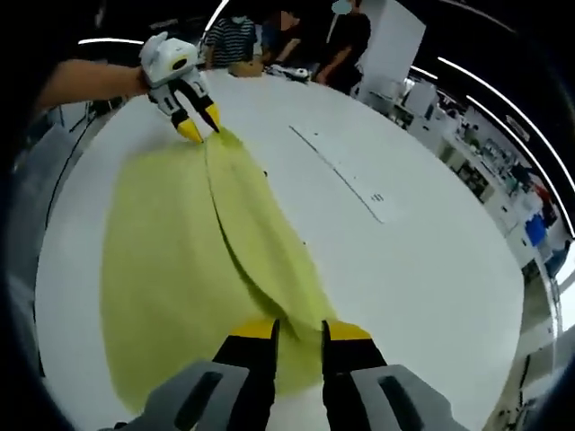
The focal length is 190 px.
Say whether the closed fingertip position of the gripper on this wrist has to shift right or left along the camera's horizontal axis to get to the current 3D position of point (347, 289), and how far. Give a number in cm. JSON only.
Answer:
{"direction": "right", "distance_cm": 3.9}

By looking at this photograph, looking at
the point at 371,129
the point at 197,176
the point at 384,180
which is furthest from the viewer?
the point at 371,129

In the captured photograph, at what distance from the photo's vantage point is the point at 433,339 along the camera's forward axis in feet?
0.489

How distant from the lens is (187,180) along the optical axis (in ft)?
0.676

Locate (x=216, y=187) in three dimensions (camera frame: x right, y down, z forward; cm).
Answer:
(-9.4, -5.1, 20.7)

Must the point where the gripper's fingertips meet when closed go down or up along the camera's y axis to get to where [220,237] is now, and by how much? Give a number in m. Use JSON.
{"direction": "up", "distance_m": 0.048}

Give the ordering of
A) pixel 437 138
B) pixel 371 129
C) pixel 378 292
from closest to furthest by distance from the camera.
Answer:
pixel 378 292 < pixel 371 129 < pixel 437 138

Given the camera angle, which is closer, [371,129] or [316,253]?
[316,253]

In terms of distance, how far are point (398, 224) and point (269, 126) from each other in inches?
12.47

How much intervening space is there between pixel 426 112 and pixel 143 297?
245.1 cm

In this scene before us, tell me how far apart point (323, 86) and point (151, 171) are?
3.706 ft

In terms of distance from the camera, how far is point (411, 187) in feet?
1.082

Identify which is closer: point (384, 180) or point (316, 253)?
point (316, 253)

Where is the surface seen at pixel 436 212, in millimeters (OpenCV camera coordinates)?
(279, -36, 300)

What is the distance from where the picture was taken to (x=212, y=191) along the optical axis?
20.3cm

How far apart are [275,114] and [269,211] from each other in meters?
0.345

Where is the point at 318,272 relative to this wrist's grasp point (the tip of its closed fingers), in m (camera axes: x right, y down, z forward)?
(0.011, -0.015, 0.051)

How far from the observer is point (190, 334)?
0.371ft

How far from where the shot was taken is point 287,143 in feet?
1.056

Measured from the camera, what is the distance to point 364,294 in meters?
0.174

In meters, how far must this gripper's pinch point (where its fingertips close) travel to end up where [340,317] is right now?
0.047

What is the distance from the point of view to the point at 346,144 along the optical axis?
373 millimetres

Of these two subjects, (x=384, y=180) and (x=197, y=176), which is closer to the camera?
(x=197, y=176)

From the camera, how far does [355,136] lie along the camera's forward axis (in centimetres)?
42.2

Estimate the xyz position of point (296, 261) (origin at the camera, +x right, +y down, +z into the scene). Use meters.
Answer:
(0.002, 0.028, 0.169)

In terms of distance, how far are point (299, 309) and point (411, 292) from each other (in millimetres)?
140

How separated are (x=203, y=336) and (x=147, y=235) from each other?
11.6 cm
